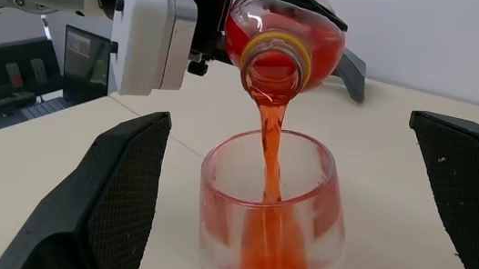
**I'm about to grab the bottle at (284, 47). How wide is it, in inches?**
about 2.2 in

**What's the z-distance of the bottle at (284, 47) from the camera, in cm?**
about 15.7 cm

